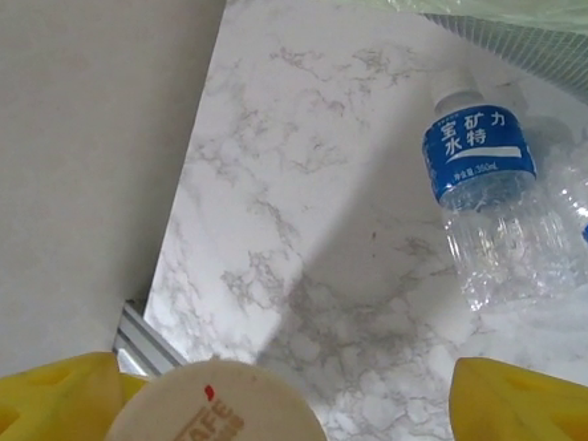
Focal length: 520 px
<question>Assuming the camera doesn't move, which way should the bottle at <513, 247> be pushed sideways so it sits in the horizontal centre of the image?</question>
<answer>left</answer>
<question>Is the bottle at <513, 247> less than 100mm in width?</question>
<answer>yes</answer>
